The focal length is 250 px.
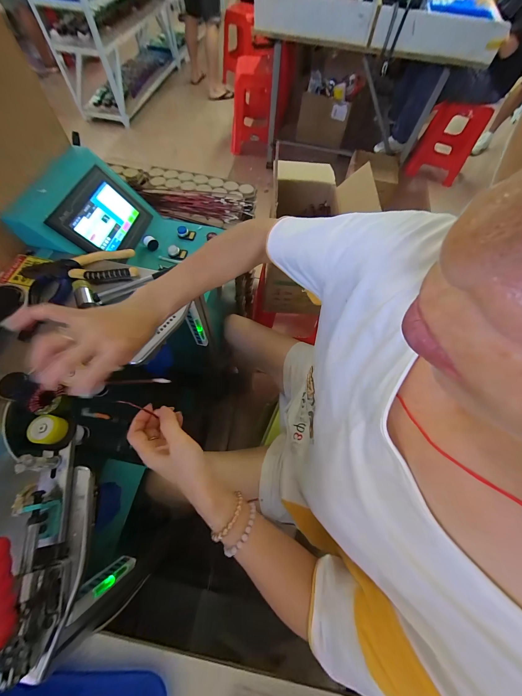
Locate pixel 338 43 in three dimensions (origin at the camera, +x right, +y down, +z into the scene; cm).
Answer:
(43.0, -168.3, 136.7)

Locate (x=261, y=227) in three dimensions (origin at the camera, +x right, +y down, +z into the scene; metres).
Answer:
(0.000, -0.188, 0.388)

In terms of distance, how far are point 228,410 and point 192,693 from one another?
760 mm

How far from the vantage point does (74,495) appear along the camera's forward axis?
0.34 meters

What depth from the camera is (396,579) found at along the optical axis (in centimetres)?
19.0

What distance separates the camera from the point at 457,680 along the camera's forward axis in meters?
0.14

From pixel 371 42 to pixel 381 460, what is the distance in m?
2.07

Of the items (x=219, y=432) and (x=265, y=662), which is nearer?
(x=265, y=662)

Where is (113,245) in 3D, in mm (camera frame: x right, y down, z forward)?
(-340, -237, 572)

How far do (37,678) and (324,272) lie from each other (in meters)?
0.53

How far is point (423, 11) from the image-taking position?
3.873 ft

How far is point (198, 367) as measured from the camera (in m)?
1.02

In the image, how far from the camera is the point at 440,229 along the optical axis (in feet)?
0.68

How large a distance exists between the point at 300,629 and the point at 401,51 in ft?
7.17

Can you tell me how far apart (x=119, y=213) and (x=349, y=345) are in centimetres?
62.4

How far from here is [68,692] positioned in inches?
12.61

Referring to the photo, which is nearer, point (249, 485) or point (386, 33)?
point (249, 485)

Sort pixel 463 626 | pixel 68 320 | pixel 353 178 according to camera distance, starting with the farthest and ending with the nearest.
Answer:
pixel 353 178 > pixel 68 320 > pixel 463 626

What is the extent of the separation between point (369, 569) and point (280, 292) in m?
0.64

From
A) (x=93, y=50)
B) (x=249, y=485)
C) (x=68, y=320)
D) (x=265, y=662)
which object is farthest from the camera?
(x=93, y=50)

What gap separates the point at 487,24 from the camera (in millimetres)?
1147

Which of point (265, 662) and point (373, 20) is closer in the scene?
point (265, 662)

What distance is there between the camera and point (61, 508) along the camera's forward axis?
311mm
